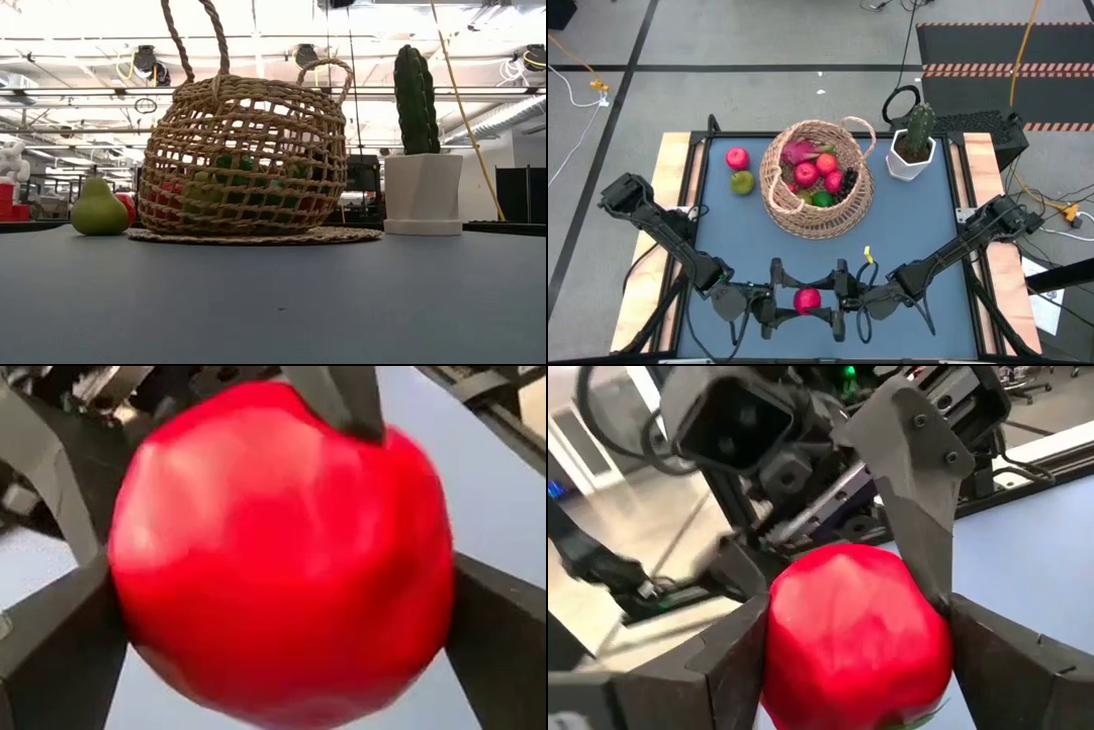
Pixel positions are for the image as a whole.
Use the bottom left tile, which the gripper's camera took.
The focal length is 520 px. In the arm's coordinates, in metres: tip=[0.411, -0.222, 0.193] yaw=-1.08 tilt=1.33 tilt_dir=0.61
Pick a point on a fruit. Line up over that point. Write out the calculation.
Fruit: at (147, 595)
Where the gripper would land: (279, 576)
Gap right in the image ≈ -0.015 m
Gap up in the image ≈ -0.018 m
Image right, in the arm's axes = (cos(yaw), sin(yaw)) = (cos(-1.08), sin(-1.08)) = (0.471, -0.882)
Image up, in the arm's axes = (-sin(yaw), cos(yaw)) = (0.882, 0.471)
Move = gap right * image right + gap up * image up = -0.015 * (0.471, -0.882) + (-0.018) * (0.882, 0.471) = (-0.023, 0.005) m
Target = tip + move = (0.411, -0.222) + (-0.023, 0.005) = (0.388, -0.217) m
Length of the move = sqrt((-0.023)^2 + 0.005^2) = 0.024 m
Lined up before the move (within 0.02 m)? 0.024 >= 0.02, so no
